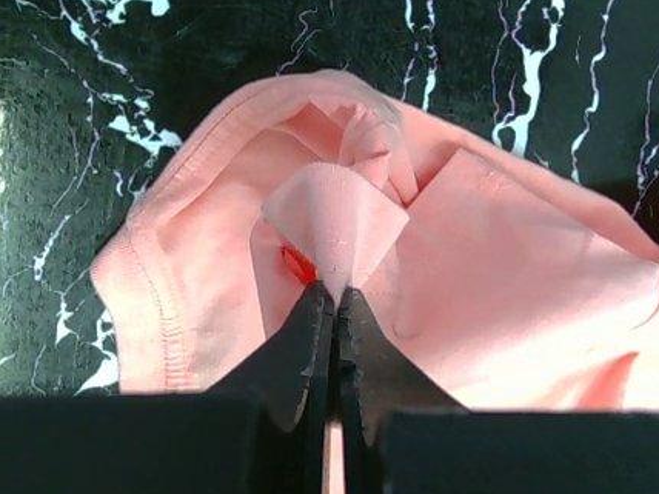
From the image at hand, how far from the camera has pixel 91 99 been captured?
8.20 inches

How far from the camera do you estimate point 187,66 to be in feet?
0.705

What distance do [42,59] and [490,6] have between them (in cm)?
17.5

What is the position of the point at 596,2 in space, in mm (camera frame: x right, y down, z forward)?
(121, -111, 263)

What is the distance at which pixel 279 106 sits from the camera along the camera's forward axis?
8.42 inches

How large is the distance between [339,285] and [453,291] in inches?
5.35

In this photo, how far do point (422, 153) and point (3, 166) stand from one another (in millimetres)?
157

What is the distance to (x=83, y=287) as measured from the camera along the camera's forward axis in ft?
0.749

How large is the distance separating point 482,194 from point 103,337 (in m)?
0.166

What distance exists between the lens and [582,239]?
269mm

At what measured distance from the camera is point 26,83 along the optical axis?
7.88 inches

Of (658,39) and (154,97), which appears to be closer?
(154,97)

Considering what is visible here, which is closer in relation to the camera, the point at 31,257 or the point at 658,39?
the point at 31,257

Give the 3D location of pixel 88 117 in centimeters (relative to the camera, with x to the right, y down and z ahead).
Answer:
(-8.4, -4.5, 21.0)

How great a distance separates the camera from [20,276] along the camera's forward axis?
0.720 ft

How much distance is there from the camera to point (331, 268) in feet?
0.461

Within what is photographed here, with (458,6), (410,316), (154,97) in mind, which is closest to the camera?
(154,97)

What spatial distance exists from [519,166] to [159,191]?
158 millimetres

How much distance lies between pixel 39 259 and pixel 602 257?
23.5cm

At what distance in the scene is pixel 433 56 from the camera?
9.65 inches

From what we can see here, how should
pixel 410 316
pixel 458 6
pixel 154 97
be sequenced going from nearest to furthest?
pixel 154 97 < pixel 458 6 < pixel 410 316

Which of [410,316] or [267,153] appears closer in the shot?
[267,153]

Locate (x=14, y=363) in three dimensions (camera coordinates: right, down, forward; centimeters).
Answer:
(-11.8, 4.4, 22.9)
